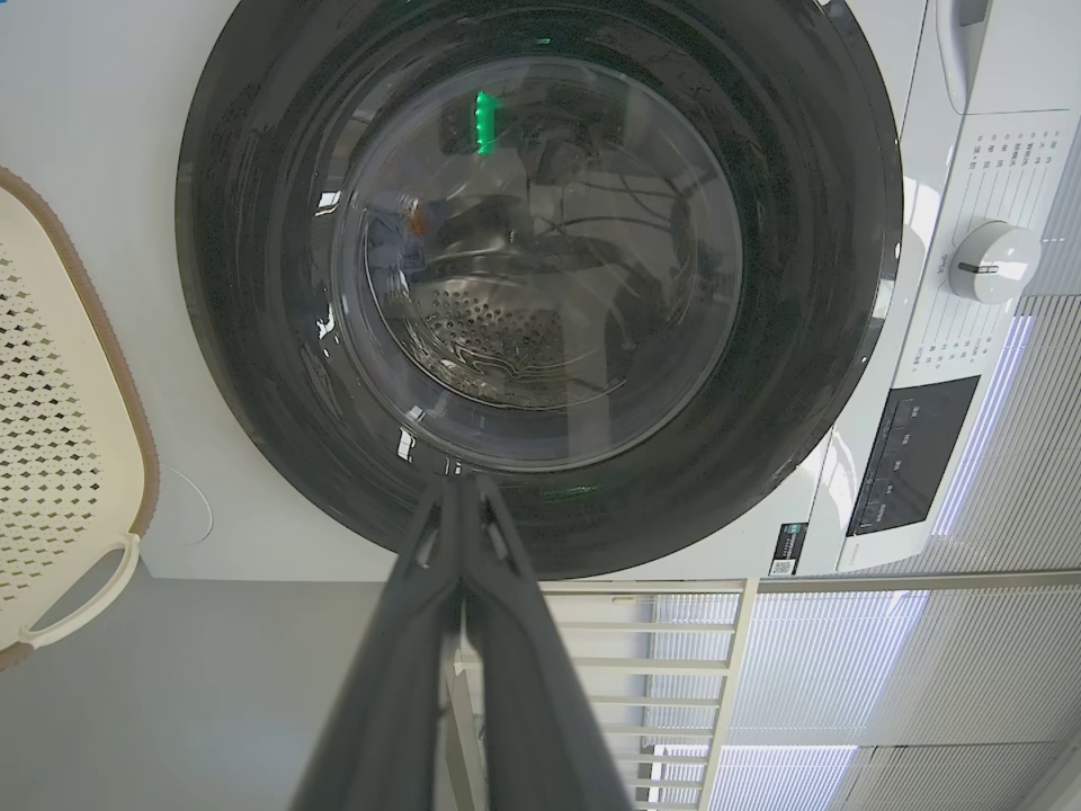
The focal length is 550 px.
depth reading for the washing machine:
0.35 m
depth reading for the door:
0.35 m
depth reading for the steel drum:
0.42 m
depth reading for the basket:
0.39 m
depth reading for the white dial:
0.32 m
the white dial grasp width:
0.05 m
